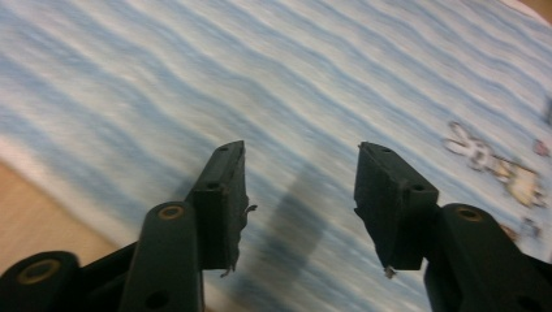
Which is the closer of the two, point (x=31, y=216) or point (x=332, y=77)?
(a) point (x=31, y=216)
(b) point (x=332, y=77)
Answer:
(a) point (x=31, y=216)
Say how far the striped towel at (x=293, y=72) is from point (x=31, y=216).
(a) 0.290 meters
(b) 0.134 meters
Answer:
(b) 0.134 meters
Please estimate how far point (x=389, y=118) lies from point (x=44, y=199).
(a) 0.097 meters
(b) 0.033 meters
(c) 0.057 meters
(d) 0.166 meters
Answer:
(d) 0.166 meters
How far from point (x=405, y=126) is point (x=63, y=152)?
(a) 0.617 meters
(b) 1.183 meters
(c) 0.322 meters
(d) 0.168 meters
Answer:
(d) 0.168 meters
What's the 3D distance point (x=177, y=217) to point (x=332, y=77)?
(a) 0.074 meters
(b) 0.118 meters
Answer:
(b) 0.118 meters
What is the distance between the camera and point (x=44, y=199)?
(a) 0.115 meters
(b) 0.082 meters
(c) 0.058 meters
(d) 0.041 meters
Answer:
(a) 0.115 meters
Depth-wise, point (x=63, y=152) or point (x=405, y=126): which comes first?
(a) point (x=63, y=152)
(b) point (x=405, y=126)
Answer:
(a) point (x=63, y=152)
